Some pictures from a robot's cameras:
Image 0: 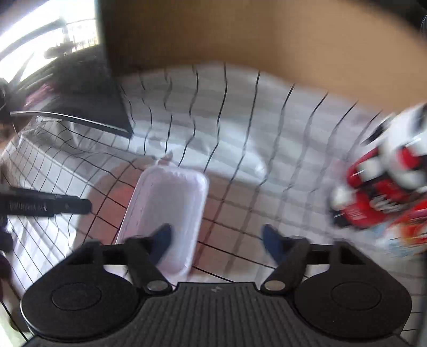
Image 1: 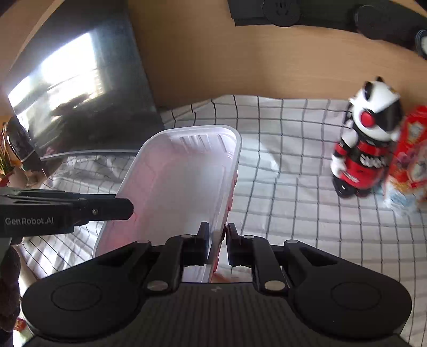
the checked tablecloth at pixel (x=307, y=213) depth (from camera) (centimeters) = 35.9
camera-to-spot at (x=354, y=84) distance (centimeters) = 27.8
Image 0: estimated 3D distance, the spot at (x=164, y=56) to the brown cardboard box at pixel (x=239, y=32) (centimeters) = 12.6
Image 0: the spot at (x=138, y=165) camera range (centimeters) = 34.5
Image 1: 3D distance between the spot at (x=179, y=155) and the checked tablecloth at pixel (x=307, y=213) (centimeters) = 28.4
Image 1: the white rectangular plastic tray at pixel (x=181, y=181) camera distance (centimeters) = 18.3
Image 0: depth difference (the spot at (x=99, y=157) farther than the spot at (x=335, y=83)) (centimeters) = 13.4
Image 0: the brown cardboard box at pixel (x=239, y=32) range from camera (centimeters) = 20.0
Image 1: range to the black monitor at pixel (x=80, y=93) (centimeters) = 34.5
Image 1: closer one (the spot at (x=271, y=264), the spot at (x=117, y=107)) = spot at (x=271, y=264)
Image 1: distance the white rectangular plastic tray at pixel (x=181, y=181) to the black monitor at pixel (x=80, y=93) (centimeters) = 37.8
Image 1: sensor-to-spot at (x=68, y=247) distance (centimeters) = 40.8
